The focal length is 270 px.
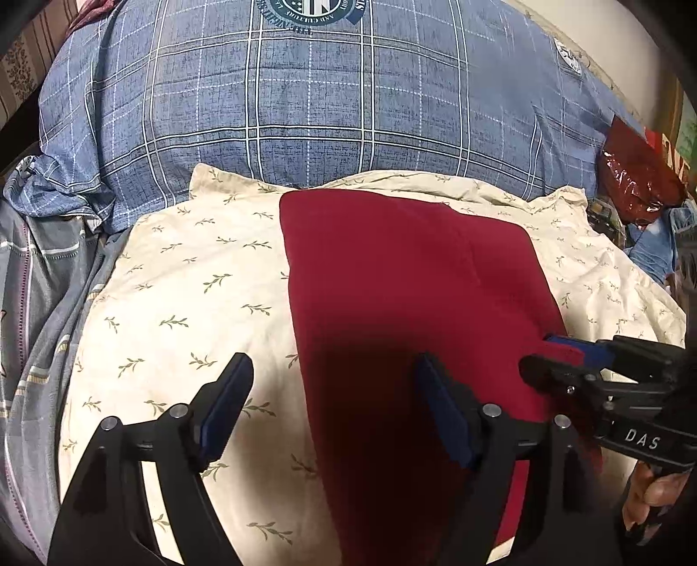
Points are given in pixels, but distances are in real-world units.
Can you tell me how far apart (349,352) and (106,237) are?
1.370ft

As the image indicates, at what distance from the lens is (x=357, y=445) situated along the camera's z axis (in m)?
0.105

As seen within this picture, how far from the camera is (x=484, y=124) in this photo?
323mm

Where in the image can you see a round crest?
(316, 8)

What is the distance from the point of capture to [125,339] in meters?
0.169

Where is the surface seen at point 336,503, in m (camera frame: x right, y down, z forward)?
(0.000, 0.099, 0.093)

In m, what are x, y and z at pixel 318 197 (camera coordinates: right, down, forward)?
(-0.014, -0.072, 0.206)

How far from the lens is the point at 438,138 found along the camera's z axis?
0.331 m

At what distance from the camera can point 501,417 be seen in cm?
6.5

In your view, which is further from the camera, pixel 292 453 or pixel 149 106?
pixel 149 106

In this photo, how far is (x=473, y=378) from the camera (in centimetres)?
12.2

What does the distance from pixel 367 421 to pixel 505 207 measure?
415mm

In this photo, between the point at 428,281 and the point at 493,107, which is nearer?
the point at 428,281

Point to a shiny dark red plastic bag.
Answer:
(631,173)

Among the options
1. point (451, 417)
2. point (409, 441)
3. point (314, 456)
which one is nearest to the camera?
point (451, 417)

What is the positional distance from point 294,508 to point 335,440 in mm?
55

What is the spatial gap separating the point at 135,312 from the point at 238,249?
0.377 ft

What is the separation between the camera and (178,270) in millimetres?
223

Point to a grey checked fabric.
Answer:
(39, 304)

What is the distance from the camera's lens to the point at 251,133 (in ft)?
0.980
